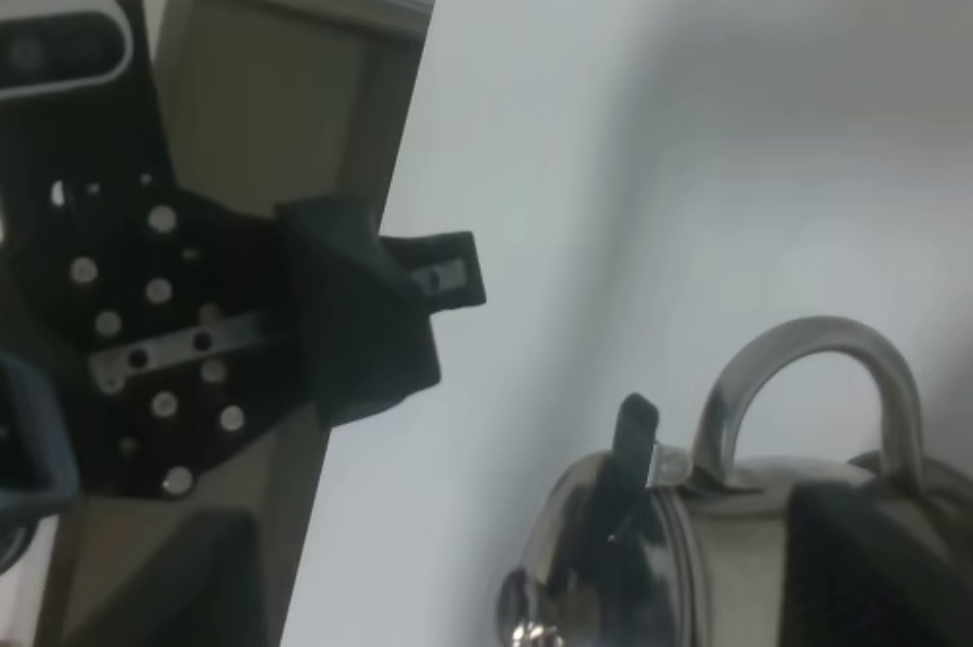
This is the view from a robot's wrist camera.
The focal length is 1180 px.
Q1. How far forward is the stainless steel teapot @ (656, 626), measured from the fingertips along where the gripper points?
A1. 9 centimeters

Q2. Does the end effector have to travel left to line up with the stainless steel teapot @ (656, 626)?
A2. nope

